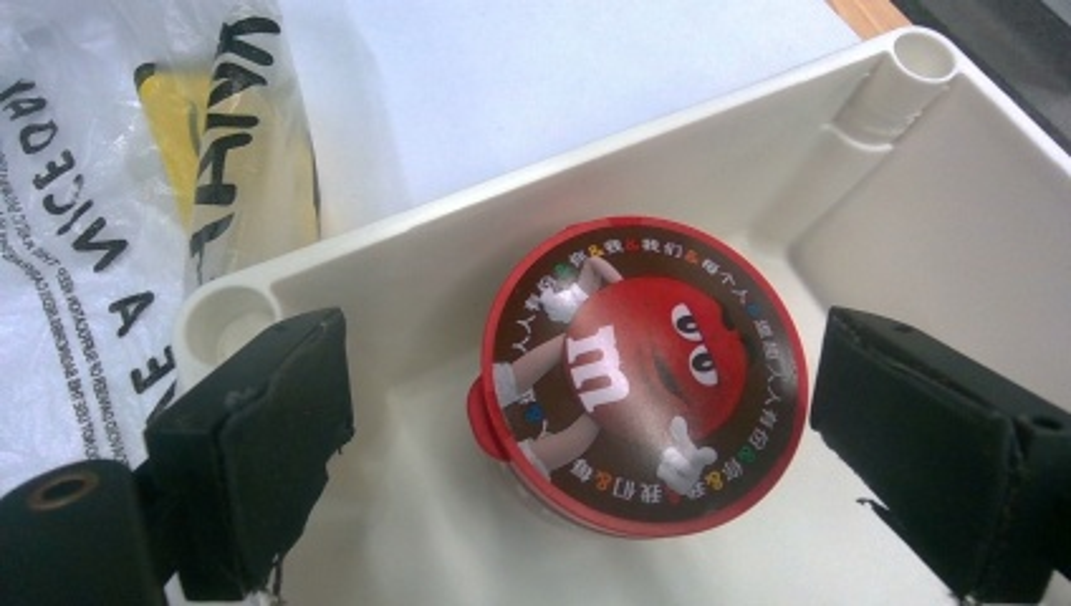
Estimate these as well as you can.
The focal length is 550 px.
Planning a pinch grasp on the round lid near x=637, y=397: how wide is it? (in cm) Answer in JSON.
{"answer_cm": 6}

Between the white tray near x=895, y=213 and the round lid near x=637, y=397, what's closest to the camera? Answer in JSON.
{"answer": "round lid"}

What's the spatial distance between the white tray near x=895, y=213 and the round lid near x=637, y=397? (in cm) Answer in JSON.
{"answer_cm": 12}

